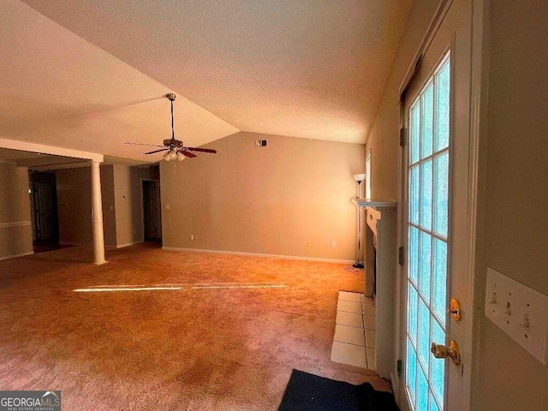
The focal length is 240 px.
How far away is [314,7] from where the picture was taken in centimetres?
140

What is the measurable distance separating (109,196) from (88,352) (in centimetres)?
564

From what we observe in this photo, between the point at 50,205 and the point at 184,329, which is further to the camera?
the point at 50,205

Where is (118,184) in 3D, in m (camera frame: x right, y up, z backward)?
(-4.36, 0.59, -6.84)

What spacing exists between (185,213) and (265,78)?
4694 mm

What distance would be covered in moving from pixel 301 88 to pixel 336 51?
0.79 metres

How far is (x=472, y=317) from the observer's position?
638 mm

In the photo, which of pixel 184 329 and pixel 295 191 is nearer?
pixel 184 329

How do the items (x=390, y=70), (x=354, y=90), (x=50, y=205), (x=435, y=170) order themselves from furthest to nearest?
(x=50, y=205) > (x=354, y=90) > (x=390, y=70) > (x=435, y=170)

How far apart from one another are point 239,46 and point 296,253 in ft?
14.2

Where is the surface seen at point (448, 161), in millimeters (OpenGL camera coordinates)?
(606, 153, -849)

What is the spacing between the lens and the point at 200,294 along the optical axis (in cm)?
354

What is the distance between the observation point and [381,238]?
1812 mm

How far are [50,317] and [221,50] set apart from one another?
3468mm

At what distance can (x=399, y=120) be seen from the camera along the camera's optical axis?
1.56m

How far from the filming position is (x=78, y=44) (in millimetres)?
2139

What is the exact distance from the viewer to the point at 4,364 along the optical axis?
80.0 inches

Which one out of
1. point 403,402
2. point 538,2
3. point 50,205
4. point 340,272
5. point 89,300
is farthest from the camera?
point 50,205

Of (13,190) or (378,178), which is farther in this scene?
(13,190)

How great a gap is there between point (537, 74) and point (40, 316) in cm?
430

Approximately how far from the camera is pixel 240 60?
217cm

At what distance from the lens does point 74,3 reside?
5.44 feet

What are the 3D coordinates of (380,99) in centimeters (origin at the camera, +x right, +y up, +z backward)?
(109, 108, -250)
